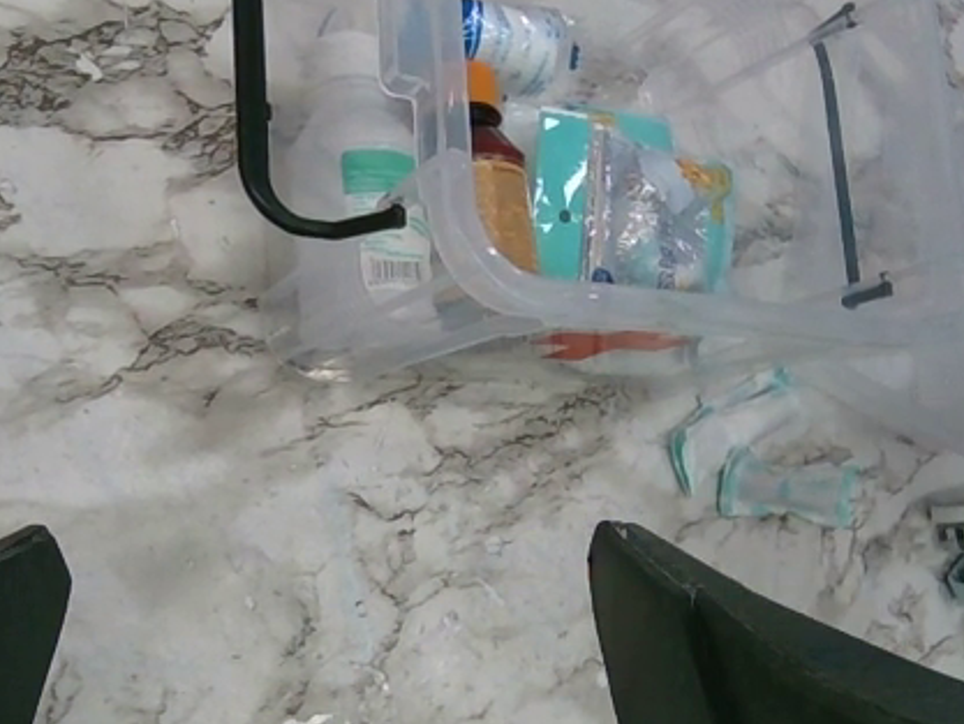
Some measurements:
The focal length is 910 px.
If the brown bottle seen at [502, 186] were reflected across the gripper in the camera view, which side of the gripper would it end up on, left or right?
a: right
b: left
b
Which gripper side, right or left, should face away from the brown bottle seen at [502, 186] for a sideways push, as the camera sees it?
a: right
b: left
b
